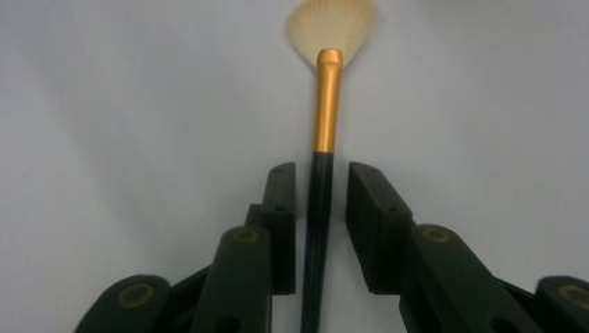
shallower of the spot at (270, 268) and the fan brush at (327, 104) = The spot at (270, 268)
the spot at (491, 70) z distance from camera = 11.1 cm
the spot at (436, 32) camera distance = 11.1 cm
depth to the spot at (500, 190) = 11.3 cm
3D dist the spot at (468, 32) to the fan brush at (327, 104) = 6.0 cm
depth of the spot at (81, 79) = 11.4 cm
